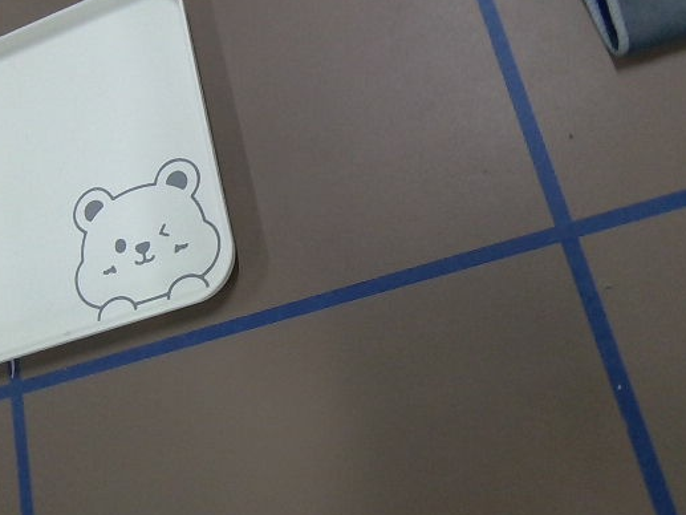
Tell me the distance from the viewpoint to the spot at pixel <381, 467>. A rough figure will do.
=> approx. 365 mm
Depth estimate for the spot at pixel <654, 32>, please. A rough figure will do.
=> approx. 365 mm
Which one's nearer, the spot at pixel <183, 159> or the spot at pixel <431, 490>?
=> the spot at pixel <431, 490>
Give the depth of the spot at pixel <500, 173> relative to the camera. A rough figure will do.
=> approx. 384 mm
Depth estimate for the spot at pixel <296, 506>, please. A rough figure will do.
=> approx. 372 mm
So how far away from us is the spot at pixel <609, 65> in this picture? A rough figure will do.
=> approx. 381 mm
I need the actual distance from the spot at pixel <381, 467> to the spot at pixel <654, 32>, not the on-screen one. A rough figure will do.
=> approx. 302 mm
